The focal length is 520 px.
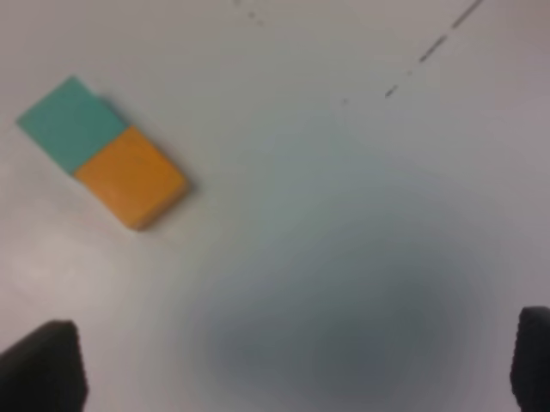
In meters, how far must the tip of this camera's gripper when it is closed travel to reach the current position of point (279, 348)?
0.19

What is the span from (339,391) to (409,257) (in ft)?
0.31

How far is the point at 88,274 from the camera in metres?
0.30

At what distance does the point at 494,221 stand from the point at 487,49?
122 millimetres

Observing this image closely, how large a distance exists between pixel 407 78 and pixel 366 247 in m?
0.12

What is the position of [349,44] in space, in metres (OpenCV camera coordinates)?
(0.051, -0.111, 0.351)

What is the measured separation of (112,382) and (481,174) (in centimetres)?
26.3

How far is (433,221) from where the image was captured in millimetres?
335

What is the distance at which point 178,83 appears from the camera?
0.33 m

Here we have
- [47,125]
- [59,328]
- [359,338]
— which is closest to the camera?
[59,328]

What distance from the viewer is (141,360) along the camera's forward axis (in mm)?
295

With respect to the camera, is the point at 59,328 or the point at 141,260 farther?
the point at 141,260

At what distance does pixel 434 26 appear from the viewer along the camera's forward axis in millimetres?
362

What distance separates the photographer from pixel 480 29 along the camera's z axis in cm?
36.7

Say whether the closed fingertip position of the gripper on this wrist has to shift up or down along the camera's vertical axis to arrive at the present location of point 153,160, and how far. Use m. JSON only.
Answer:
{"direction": "up", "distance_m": 0.057}

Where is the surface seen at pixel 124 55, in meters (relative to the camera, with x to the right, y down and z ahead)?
(-0.094, -0.097, 0.329)

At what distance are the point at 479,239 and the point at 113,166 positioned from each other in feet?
0.76

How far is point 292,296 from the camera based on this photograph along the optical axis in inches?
12.34

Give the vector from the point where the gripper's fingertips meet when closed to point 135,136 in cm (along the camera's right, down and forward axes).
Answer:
(-7.9, -7.0, 15.9)

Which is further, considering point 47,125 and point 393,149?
point 393,149

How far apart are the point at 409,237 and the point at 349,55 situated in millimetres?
128

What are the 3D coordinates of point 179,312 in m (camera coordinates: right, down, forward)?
(-0.055, 0.060, 0.302)

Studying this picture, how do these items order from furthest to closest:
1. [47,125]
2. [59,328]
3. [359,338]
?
[359,338] > [47,125] > [59,328]

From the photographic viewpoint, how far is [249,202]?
32.0 centimetres

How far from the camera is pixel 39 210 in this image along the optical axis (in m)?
0.30

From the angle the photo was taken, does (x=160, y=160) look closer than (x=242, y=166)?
Yes

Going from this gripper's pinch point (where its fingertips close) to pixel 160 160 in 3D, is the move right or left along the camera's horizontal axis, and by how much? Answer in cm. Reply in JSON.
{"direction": "left", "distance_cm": 6.6}
